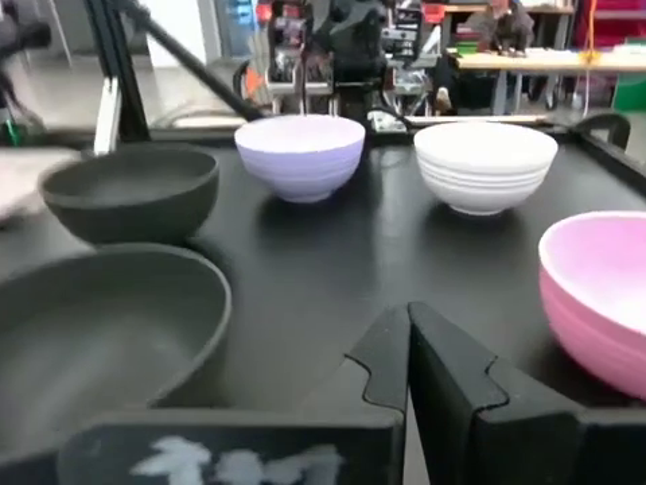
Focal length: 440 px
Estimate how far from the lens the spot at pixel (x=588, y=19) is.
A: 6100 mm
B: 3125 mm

B

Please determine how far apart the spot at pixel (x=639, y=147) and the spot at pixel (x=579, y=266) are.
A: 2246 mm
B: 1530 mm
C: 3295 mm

C

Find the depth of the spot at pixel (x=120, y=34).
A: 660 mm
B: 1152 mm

A

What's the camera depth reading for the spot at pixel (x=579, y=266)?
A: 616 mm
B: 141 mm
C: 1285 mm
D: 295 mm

D

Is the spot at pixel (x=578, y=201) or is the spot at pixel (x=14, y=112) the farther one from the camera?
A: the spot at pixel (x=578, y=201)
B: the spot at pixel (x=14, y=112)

B

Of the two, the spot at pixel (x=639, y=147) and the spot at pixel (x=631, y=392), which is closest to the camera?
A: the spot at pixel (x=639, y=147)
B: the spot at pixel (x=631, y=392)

B

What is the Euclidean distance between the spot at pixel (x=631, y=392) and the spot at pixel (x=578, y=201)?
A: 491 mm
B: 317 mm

B

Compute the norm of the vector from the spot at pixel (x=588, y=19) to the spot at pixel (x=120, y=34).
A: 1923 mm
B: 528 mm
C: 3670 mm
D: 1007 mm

C

